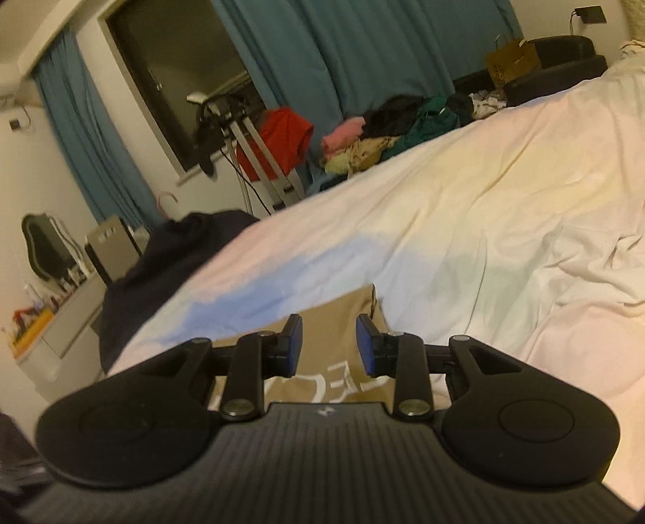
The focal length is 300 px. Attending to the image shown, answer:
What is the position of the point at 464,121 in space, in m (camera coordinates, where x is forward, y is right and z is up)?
(1.002, 0.529, 0.501)

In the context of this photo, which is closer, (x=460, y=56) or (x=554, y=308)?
(x=554, y=308)

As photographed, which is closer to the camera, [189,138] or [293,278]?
[293,278]

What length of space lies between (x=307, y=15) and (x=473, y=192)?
4.615 ft

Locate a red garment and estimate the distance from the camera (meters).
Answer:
(284, 141), 1.220 meters

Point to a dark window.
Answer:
[177, 76]

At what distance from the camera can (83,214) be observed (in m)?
1.504

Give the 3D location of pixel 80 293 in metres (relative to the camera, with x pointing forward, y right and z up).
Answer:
(1.005, -1.129, -0.194)

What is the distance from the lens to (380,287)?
0.344m

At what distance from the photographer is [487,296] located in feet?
0.848

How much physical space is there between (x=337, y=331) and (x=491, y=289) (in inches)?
6.26

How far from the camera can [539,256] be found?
0.252 metres

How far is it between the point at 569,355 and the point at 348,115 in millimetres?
1480

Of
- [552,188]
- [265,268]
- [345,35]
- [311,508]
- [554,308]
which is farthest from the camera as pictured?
[345,35]

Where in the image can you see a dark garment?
(169, 258)

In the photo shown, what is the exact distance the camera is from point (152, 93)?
1498 mm

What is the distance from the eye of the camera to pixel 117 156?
1494 millimetres

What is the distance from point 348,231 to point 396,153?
0.779 meters

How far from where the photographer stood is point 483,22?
117.8cm

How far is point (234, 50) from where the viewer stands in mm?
1444
